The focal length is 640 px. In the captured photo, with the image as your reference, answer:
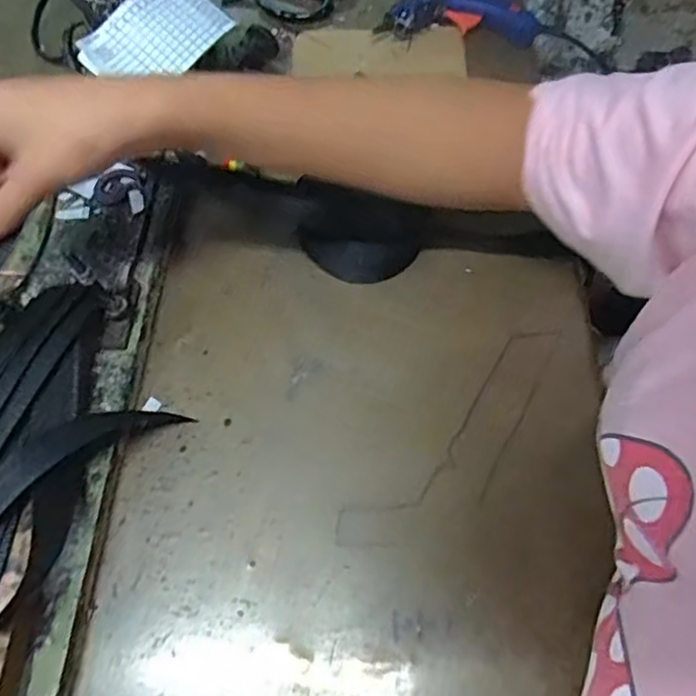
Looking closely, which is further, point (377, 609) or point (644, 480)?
point (377, 609)

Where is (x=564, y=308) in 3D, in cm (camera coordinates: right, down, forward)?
(14.7, -2.9, 43.5)

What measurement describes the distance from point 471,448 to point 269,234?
0.209m

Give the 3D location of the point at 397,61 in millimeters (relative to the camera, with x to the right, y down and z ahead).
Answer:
(45, -262, 549)

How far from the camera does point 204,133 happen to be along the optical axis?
0.311 meters

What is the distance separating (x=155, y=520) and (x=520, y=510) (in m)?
0.217

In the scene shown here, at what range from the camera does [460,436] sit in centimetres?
41.3

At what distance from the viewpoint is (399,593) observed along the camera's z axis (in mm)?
378

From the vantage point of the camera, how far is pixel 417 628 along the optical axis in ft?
1.218

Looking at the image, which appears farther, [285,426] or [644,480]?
[285,426]

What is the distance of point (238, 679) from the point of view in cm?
36.5

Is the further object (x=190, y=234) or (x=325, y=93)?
(x=190, y=234)

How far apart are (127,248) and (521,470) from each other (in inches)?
12.10

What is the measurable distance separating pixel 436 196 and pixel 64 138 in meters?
0.199

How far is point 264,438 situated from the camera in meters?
0.412

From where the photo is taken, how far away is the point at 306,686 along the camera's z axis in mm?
361

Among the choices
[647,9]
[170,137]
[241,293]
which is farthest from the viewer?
[647,9]

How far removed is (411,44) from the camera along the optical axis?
54.7cm

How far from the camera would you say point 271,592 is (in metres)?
0.378

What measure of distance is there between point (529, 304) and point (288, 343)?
6.59 inches

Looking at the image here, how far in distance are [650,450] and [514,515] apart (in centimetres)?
13.7

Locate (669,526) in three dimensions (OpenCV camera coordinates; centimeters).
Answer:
(12.6, 6.8, 26.3)

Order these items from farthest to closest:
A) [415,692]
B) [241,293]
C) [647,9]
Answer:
[647,9] → [241,293] → [415,692]
